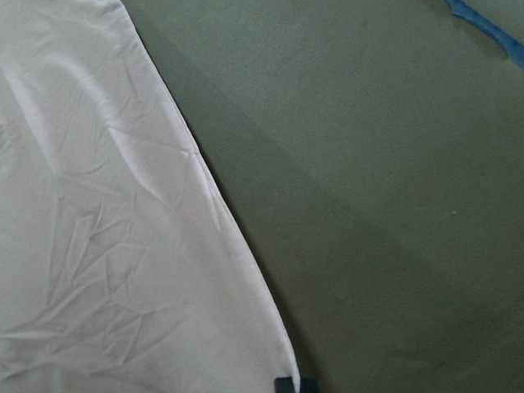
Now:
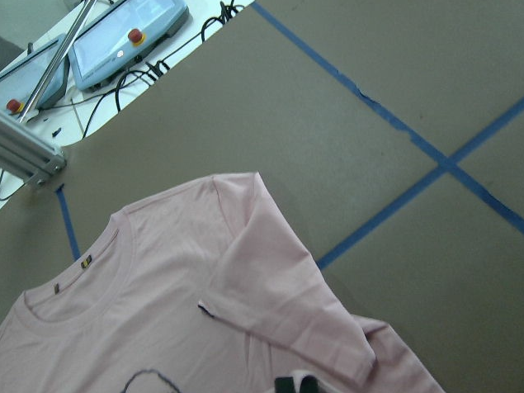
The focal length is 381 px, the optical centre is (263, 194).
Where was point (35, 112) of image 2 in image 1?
out of view
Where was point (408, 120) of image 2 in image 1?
out of view
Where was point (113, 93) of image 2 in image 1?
out of view
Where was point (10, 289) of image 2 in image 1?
out of view
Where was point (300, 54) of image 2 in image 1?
out of view
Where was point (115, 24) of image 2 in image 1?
out of view
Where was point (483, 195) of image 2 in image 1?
out of view
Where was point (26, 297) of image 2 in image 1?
out of view
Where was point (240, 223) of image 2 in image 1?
out of view
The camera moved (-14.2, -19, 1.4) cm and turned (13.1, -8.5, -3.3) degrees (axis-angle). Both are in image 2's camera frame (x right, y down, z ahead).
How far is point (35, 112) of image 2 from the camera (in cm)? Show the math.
In image 1: out of view, so can't triangulate
Depth by eye ~ 89.0 cm
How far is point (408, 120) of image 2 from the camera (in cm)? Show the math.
In image 1: out of view, so can't triangulate
Depth by eye ~ 39.5 cm
